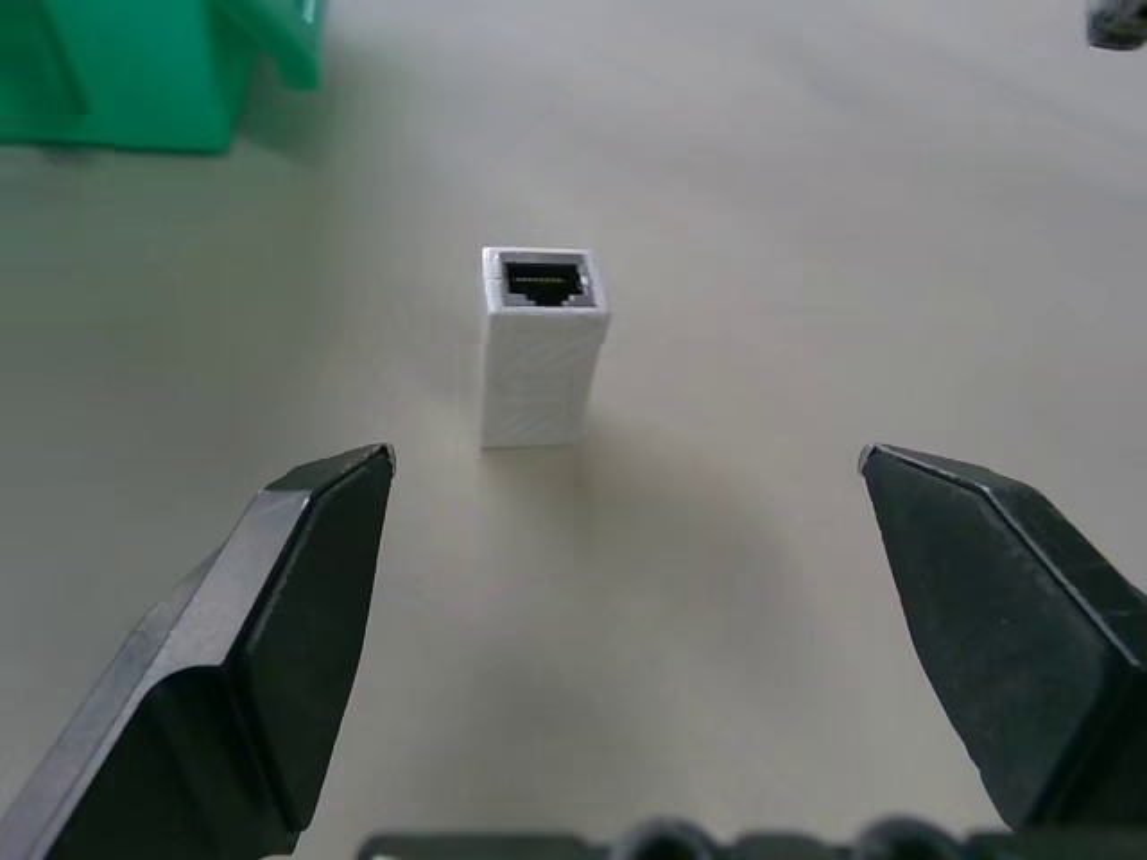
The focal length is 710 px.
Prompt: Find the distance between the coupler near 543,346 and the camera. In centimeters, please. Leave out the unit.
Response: 11.9

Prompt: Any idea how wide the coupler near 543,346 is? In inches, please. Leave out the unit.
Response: 0.8

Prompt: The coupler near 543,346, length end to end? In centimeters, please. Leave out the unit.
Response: 3.6

